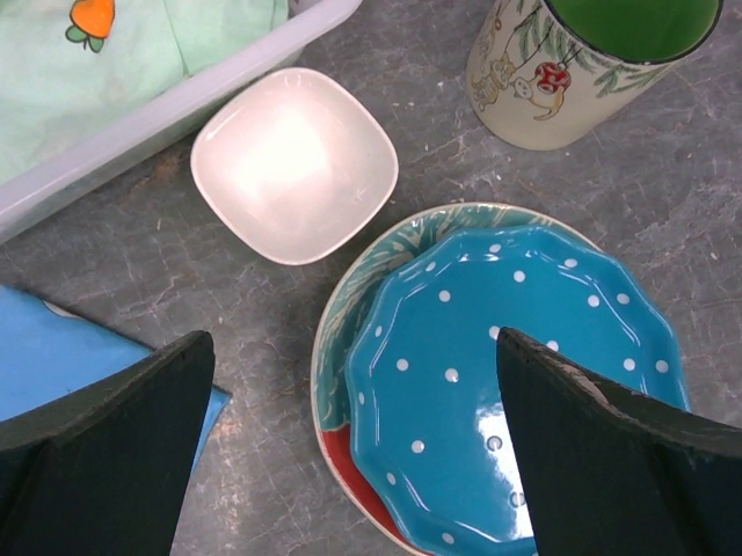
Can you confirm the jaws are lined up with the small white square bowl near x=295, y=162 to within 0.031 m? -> Nope
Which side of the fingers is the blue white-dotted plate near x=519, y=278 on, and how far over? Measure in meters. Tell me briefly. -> 0.101 m to the right to line up with the blue white-dotted plate near x=519, y=278.
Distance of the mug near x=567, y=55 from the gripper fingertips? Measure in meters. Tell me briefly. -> 0.196 m away.
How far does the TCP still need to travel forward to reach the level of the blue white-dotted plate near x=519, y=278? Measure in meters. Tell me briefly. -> 0.113 m or so.
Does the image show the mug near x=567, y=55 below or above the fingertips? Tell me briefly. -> The mug near x=567, y=55 appears above the fingertips in the image.
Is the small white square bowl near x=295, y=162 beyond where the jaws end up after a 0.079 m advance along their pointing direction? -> Yep
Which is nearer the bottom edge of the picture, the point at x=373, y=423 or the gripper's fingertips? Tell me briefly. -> The point at x=373, y=423 is nearer the bottom of the picture than the gripper's fingertips.
